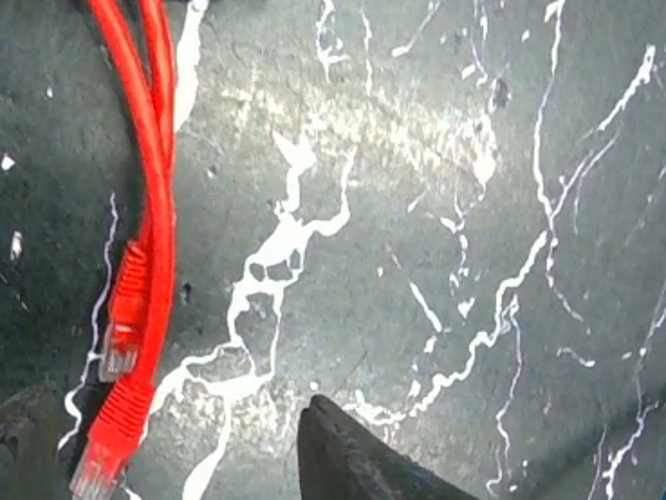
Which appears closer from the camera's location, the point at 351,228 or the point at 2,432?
the point at 2,432

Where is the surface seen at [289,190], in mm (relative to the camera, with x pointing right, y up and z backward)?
(-13, 17, -232)

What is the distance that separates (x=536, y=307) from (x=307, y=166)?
85 millimetres

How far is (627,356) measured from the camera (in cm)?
26.5

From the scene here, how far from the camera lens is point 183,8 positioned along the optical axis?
0.219m

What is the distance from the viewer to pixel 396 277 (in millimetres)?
243

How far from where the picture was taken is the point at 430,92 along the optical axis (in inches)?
9.43

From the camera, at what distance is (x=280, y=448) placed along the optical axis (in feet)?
0.786

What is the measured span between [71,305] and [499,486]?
5.81 inches

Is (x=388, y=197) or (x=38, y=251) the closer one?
(x=38, y=251)

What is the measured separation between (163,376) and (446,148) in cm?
10.7

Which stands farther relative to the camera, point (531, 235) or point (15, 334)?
point (531, 235)

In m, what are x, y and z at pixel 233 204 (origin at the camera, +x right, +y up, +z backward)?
(-0.029, 0.013, -0.228)

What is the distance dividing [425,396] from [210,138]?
0.103 meters

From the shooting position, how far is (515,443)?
0.259 metres

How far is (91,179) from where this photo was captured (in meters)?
0.217

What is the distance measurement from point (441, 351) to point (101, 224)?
110mm

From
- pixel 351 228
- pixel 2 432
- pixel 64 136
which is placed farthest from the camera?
pixel 351 228

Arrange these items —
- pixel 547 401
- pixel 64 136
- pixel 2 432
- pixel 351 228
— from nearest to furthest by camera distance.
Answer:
pixel 2 432 < pixel 64 136 < pixel 351 228 < pixel 547 401

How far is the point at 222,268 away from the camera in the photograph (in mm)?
229

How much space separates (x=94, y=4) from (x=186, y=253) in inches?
2.85

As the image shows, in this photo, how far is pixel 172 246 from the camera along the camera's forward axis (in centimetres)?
21.5

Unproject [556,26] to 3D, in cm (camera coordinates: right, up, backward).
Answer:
(6.3, 6.4, -24.7)
